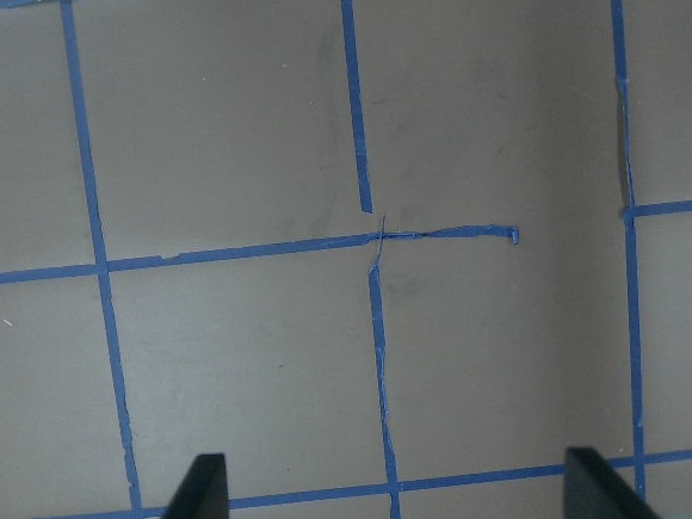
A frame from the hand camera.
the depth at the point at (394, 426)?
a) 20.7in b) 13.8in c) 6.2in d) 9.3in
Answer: a
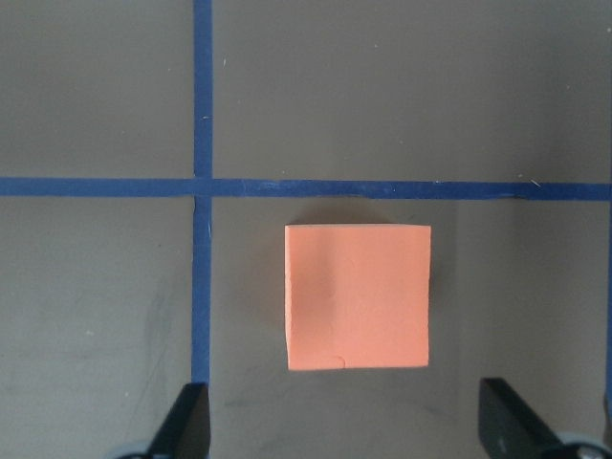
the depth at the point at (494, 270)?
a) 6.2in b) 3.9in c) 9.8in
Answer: c
